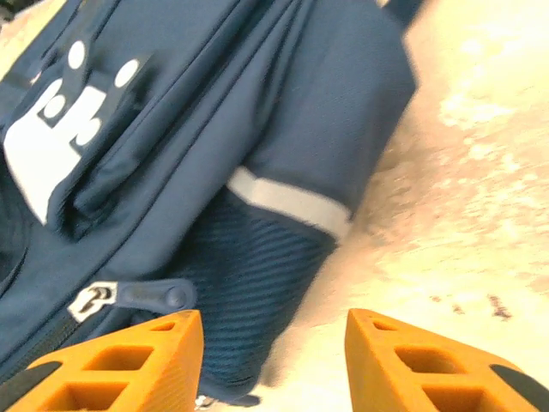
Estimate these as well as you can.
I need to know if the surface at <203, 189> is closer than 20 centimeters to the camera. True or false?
true
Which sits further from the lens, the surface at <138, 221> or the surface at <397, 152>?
the surface at <397, 152>
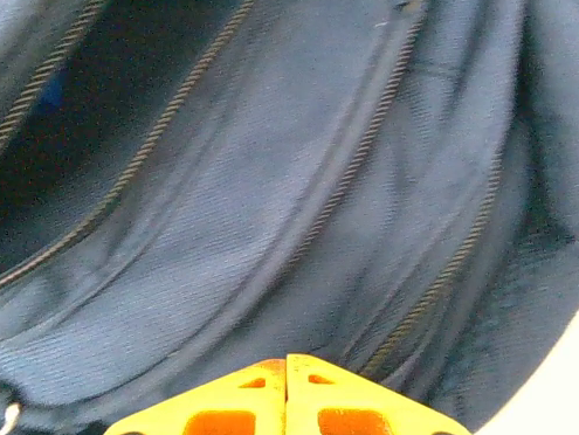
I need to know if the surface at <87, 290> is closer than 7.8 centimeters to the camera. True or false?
false
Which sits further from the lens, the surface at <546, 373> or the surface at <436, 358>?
the surface at <546, 373>
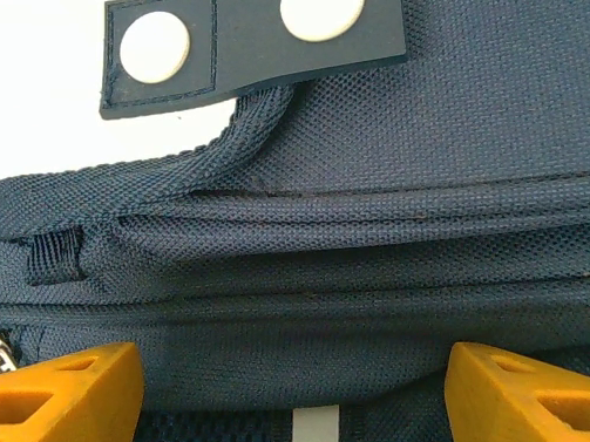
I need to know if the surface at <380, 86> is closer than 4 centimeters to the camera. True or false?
false
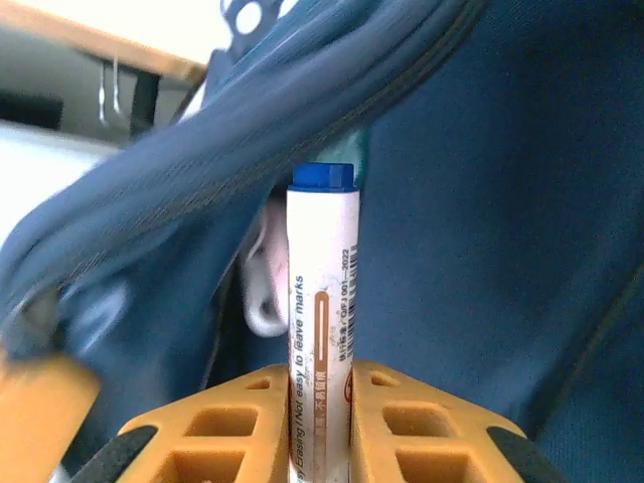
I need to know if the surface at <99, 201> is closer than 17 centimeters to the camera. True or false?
true
